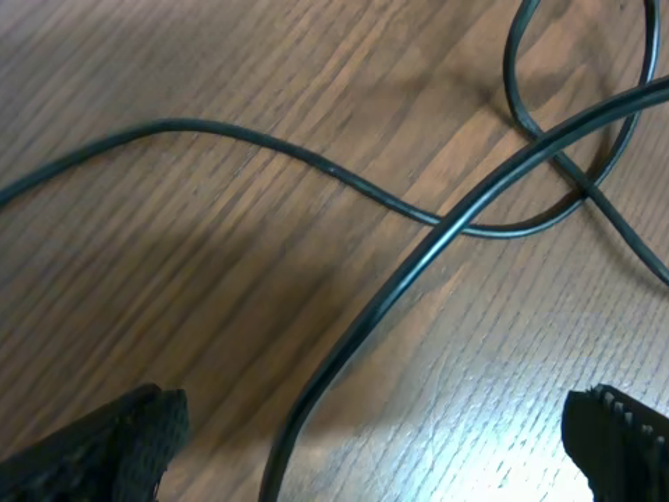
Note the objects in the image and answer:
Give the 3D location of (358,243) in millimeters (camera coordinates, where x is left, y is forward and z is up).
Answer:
(-10, 171, 3)

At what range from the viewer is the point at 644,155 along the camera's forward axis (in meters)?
0.177

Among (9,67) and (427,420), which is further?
(9,67)

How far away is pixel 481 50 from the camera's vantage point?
0.186 m

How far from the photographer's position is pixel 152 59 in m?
0.185

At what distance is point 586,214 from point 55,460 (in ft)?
0.595

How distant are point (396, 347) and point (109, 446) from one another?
0.106m

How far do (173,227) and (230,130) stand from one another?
4.3 cm

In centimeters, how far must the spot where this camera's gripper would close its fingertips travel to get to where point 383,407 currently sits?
7.0

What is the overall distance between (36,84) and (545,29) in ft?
0.680

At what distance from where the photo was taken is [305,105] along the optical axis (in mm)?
181

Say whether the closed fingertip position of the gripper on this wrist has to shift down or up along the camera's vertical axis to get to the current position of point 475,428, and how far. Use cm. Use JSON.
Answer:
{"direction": "down", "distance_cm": 3.0}

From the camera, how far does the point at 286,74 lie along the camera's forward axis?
7.23 inches

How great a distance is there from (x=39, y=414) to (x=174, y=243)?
2.82 inches

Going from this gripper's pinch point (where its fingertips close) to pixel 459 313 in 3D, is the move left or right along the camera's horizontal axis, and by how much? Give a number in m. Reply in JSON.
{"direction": "right", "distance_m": 0.039}

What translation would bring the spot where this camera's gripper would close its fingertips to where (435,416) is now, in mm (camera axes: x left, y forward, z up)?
(-28, 65, -26)

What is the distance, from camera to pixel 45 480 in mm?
64

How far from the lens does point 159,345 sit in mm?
165

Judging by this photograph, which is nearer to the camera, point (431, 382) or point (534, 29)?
point (431, 382)

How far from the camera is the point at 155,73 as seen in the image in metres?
0.184

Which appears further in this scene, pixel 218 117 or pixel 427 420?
pixel 218 117

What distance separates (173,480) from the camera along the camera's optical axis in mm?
157

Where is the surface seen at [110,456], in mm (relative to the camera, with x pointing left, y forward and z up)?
(36, 77, -34)

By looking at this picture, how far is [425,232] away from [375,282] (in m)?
0.027

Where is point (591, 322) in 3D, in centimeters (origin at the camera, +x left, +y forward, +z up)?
(-9.9, 16.5, -2.8)
